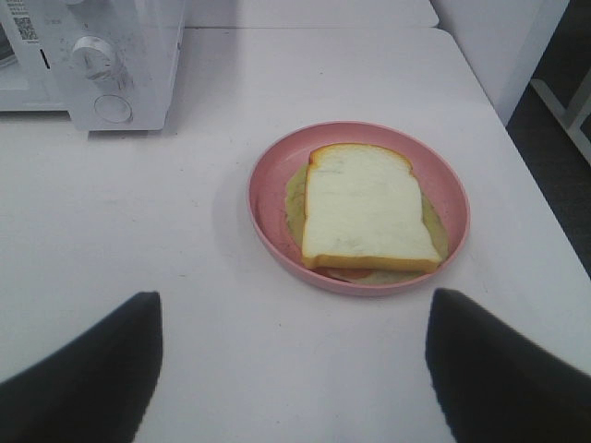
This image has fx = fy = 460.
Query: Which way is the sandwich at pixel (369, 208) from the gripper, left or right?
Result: right
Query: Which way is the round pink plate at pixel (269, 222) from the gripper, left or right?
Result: left
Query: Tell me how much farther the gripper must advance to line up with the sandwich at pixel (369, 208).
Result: roughly 26.8 centimeters
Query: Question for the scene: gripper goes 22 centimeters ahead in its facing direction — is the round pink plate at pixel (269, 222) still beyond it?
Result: yes
